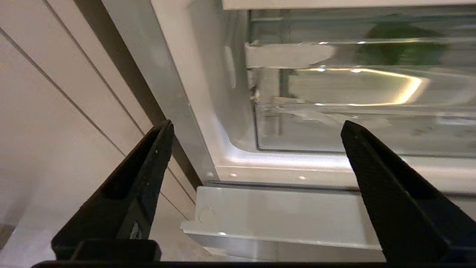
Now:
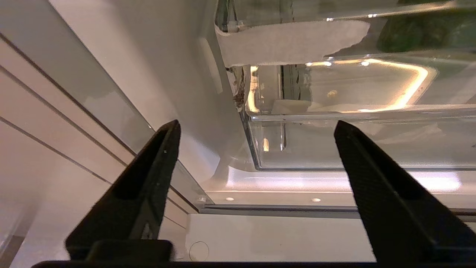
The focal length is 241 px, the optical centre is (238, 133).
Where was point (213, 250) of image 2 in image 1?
[219, 215]
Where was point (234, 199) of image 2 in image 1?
[237, 176]
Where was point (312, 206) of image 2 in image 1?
[301, 184]
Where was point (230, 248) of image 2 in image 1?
[233, 214]
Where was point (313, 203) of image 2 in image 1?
[301, 181]
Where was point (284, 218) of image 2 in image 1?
[277, 193]
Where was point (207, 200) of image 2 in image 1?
[214, 175]
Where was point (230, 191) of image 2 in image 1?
[235, 167]
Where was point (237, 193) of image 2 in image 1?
[240, 169]
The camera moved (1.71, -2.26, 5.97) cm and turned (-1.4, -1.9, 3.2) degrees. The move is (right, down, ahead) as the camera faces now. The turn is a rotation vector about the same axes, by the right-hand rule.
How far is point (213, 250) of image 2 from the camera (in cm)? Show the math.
In image 1: (219, 215)
Lens distortion: small
With the camera's turn undone = (219, 215) rotated by (1.4, 1.9, -3.2) degrees = (232, 209)
Parallax in y = 209 − 250 = -41 px
Pixels from centre = 209 − 133 = 76 px
Depth = (focal length × move down − pixels from centre × move ahead) ÷ parallax = (241 × (-2.26) − 76 × 5.97) ÷ (-41) = (-544.66 − 453.72) ÷ (-41) = -998.38 ÷ (-41) = 24.4 cm
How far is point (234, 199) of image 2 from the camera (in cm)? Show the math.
In image 1: (237, 176)
Lens distortion: small
With the camera's turn undone = (237, 176) rotated by (1.4, 1.9, -3.2) degrees = (247, 170)
Parallax in y = 170 − 199 = -29 px
Pixels from centre = 170 − 133 = 37 px
Depth = (focal length × move down − pixels from centre × move ahead) ÷ parallax = (241 × (-2.26) − 37 × 5.97) ÷ (-29) = (-544.66 − 220.89) ÷ (-29) = -765.55 ÷ (-29) = 26.4 cm
